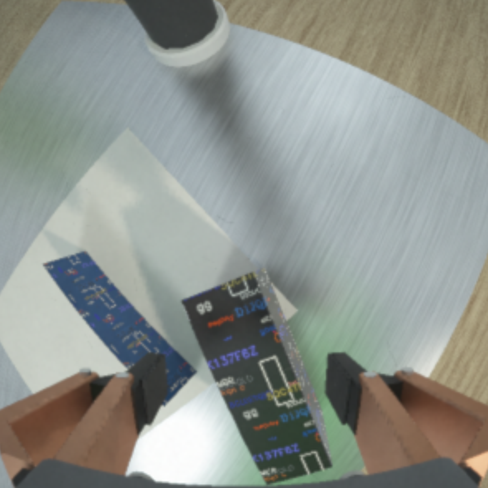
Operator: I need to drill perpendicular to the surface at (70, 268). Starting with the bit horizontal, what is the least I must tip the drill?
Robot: 19 degrees.
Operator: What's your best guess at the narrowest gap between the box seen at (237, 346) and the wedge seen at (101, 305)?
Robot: 0.04 m.
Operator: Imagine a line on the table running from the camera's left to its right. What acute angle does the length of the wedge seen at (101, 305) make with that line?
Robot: 43 degrees.
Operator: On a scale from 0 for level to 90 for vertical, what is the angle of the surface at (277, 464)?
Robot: 0 degrees.
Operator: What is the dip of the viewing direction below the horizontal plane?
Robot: 81 degrees.
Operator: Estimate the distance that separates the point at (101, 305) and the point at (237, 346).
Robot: 0.14 m.
